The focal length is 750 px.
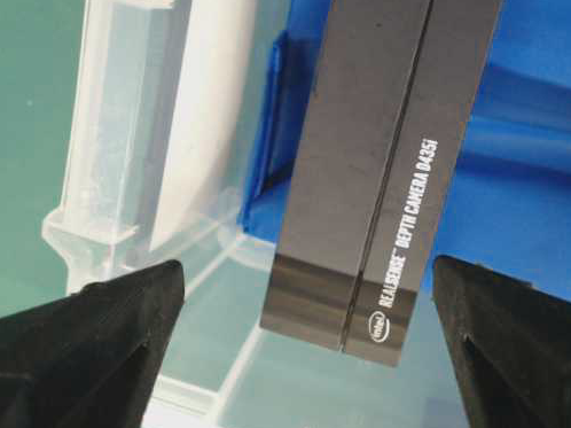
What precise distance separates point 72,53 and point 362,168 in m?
0.19

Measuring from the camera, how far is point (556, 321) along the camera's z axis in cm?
10.6

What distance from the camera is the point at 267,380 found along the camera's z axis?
0.26 meters

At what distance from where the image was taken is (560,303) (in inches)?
4.51

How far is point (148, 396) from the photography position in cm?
13.5

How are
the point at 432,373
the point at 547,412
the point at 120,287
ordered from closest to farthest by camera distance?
the point at 547,412 → the point at 120,287 → the point at 432,373

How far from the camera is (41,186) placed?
0.40 metres

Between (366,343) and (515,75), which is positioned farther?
(515,75)

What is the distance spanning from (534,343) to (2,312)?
1.245 feet

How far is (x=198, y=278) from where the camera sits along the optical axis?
30.8 centimetres

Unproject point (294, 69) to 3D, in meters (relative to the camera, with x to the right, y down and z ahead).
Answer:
(0.004, -0.062, 0.321)

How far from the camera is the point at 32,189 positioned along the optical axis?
1.313 ft

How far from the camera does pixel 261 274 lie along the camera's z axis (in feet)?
1.12

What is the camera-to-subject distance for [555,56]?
307mm

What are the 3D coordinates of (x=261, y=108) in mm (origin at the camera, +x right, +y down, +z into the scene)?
(-10, -45, 319)

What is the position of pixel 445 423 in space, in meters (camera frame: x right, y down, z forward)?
(0.059, 0.077, 0.269)

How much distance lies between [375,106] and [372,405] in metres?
0.11

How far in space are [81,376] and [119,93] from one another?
0.410ft

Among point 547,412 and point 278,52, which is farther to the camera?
point 278,52

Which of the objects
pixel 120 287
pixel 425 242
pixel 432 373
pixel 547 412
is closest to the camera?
pixel 547 412

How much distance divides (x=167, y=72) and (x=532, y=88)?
16.6cm

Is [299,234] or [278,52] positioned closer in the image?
[299,234]

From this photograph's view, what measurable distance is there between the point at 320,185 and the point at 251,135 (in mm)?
77
